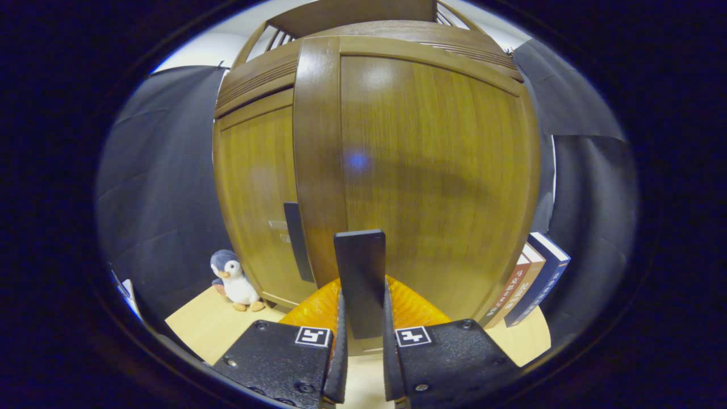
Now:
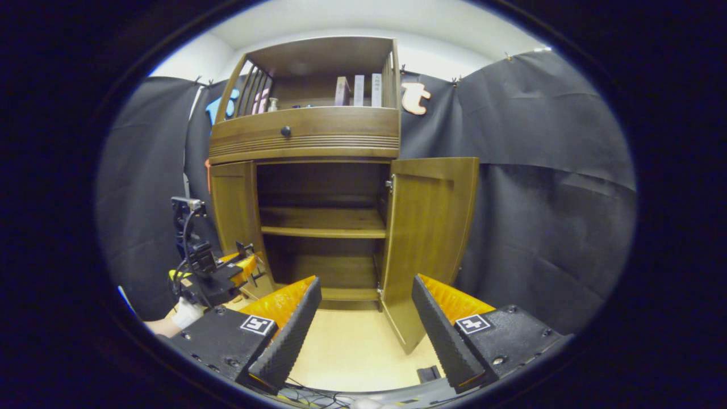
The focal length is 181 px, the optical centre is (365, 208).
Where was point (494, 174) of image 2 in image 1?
[587, 147]
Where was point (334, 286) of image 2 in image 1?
hidden
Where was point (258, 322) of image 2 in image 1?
on the gripper
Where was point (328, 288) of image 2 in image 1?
hidden
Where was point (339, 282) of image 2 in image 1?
hidden
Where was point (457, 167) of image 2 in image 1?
moved
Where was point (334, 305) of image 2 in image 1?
hidden
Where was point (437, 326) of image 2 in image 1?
on the gripper
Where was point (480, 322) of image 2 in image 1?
on the gripper
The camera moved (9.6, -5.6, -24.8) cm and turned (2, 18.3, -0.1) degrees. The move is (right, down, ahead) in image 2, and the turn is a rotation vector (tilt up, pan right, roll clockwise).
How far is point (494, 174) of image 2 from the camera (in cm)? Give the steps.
In image 1: (587, 147)
Lens distortion: too large to triangulate
Depth ≈ 72.5 cm
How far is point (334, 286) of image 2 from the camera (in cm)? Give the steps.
In image 1: hidden, so can't triangulate
Depth ≈ 63.8 cm
